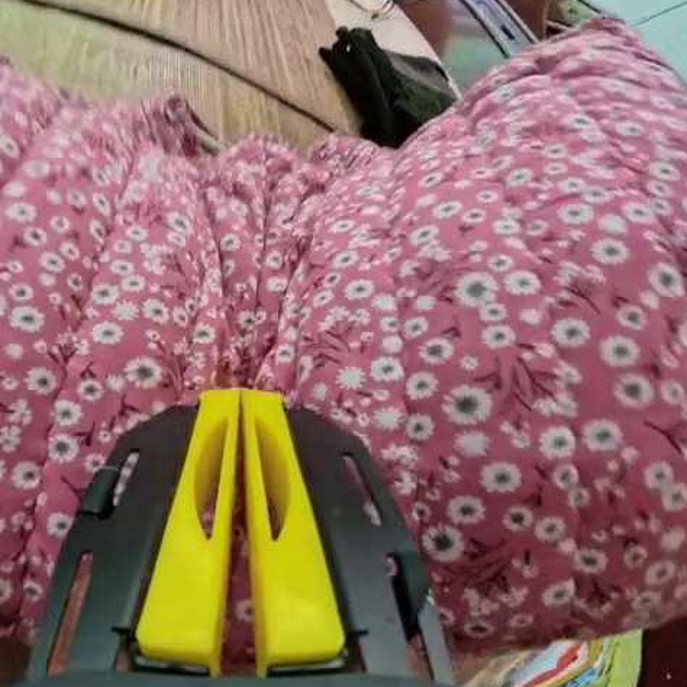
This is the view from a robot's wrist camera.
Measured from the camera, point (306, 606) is 2.4 inches away.
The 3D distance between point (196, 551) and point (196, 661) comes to 0.8 inches.
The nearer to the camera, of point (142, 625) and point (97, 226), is point (142, 625).
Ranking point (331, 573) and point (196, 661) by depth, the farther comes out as point (331, 573).
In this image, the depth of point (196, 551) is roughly 2.6 inches.
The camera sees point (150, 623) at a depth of 2.0 inches.
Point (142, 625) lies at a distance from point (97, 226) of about 5.9 inches.
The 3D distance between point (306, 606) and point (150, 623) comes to 1.1 inches.
